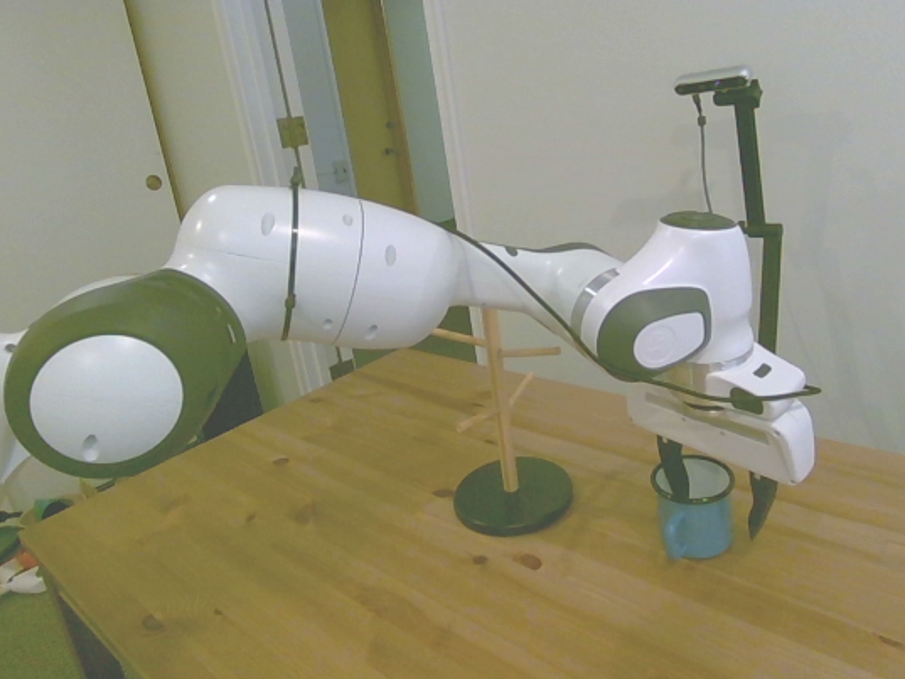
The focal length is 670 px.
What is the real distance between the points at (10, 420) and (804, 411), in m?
0.591
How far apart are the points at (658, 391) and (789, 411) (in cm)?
13.6
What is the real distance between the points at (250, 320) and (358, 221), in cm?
9.4
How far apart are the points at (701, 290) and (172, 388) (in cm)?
40.9
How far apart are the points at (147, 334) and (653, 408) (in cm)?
51.5
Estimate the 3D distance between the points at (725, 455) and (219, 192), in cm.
52.1
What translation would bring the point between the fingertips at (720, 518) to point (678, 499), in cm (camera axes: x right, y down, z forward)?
-4.0, -1.3, 2.3
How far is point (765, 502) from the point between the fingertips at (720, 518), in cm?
7.8
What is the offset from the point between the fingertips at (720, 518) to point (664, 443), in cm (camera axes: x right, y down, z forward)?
-5.9, -8.0, 0.5
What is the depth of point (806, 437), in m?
0.602
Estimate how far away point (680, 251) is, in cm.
57.1
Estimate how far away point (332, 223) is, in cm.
43.9
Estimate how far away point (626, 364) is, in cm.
55.6
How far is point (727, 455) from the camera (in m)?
0.660
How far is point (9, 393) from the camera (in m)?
0.331
